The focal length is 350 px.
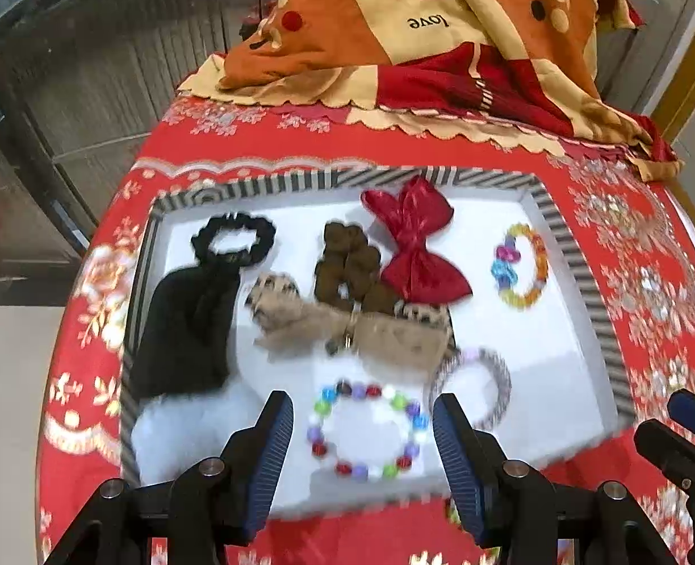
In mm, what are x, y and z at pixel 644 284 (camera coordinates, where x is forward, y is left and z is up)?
(271, -312, 8)

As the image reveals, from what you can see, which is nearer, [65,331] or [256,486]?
[256,486]

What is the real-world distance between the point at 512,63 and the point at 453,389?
43.3 cm

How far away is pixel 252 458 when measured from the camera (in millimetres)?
80

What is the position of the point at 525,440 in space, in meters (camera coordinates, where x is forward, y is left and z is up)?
(0.192, -0.118, -0.102)

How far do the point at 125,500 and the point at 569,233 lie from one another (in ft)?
1.019

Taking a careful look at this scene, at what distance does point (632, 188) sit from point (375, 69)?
1.242 ft

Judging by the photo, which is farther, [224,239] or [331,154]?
[331,154]

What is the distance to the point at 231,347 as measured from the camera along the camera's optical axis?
8.67 inches

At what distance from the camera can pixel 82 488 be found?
0.159 meters

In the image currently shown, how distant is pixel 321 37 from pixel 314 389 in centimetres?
40.8

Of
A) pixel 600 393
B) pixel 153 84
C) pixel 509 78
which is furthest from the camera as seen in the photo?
pixel 153 84

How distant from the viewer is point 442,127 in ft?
1.174

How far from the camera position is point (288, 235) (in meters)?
0.267

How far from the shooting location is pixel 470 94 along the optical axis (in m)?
0.368

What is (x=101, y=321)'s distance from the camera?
22.2 cm

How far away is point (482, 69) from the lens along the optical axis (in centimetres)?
39.9

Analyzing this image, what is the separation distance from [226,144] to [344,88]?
5.81 inches

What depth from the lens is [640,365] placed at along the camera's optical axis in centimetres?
22.5

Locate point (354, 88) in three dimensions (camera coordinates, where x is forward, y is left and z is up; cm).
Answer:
(36.1, -0.5, 22.5)

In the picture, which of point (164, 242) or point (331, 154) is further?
point (331, 154)

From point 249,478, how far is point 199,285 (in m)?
0.161

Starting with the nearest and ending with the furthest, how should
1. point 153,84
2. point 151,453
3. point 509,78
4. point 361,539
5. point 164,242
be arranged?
1. point 151,453
2. point 361,539
3. point 164,242
4. point 509,78
5. point 153,84
